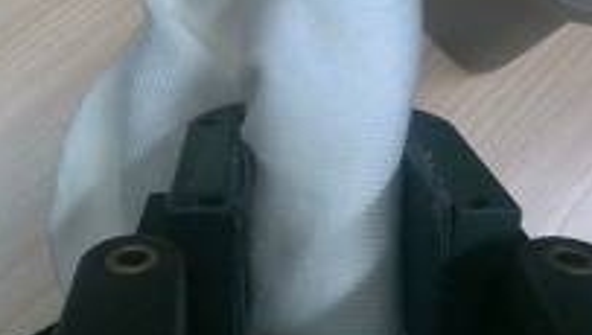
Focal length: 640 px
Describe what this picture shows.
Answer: A pale, white fabric item sits between two black gripper fingers above a light wood-grain surface, with part of a grey object at the top right.
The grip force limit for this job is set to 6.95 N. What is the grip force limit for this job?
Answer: The grip force limit is 6.95 N.
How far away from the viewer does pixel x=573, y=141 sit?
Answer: 240 millimeters
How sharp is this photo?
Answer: The photo is rather soft and low in resolution, with fine details slightly blurred.
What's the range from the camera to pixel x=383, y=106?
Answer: 90 millimeters
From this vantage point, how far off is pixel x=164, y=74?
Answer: 113 millimeters
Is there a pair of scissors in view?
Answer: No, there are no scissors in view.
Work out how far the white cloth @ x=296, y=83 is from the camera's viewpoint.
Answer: 90 millimeters
